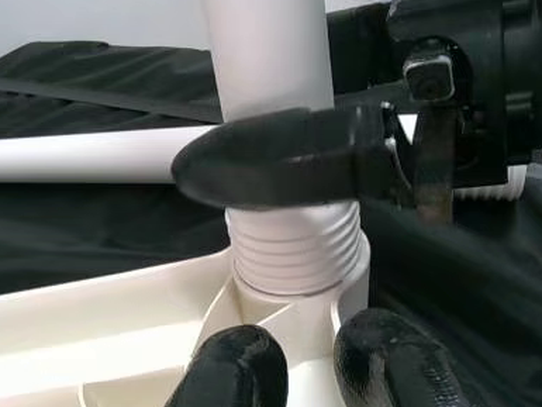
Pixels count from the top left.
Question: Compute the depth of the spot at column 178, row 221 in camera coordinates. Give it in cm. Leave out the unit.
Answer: 26.5

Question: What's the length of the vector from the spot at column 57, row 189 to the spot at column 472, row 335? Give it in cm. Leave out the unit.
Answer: 22.0

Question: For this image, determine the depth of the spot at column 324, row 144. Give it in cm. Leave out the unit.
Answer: 12.7

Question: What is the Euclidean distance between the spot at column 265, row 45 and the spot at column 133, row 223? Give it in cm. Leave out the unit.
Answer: 14.9

